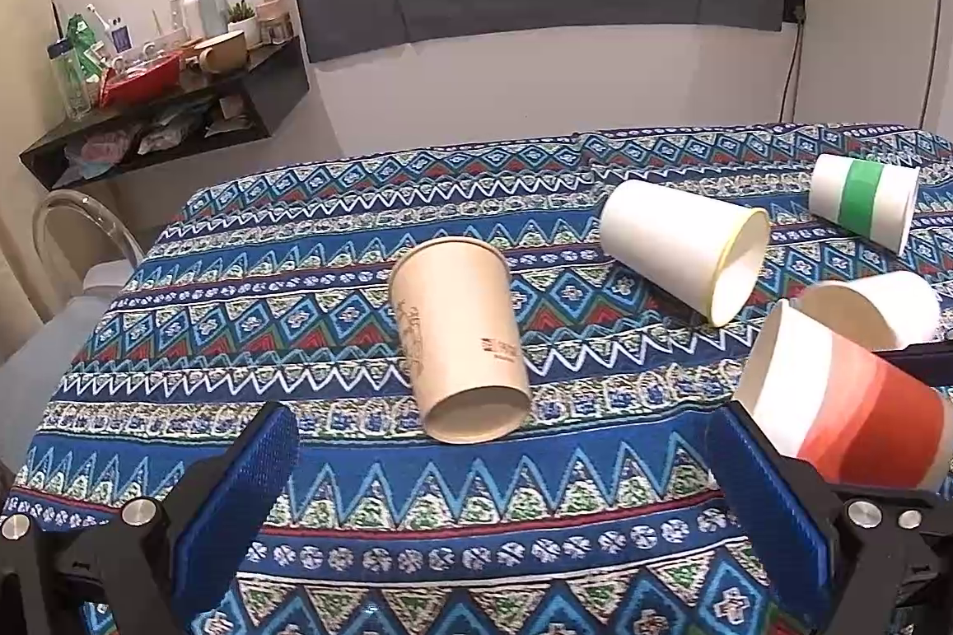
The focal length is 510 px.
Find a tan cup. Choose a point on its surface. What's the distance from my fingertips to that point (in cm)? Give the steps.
Where the fingertips would meet: pixel (498, 395), depth: about 13.1 cm
Tan cup: pixel (460, 338), depth: about 22.3 cm
Ahead = object depth - fingertip depth = 22.3 - 13.1 = 9.2 cm
Right of the fingertips: about -1.7 cm
Down from the fingertips: about -0.2 cm
Straight-line distance = sqrt(ahead^2 + right^2 + down^2) = sqrt(9.2^2 + (-1.7)^2 + (-0.2)^2) = 9.4 cm
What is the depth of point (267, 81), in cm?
85.7
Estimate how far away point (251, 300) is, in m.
0.34
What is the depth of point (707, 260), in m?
0.25
